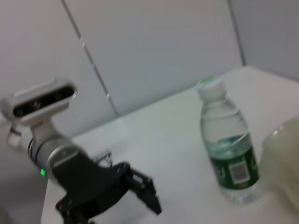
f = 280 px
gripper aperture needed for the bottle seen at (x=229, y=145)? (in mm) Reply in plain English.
Side to side, the width of the bottle seen at (x=229, y=145) is about 56 mm.
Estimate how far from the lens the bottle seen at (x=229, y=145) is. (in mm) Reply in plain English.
The bottle seen at (x=229, y=145) sits 347 mm from the camera.
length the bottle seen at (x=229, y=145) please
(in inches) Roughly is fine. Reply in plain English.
End to end, the bottle seen at (x=229, y=145) spans about 7 in.
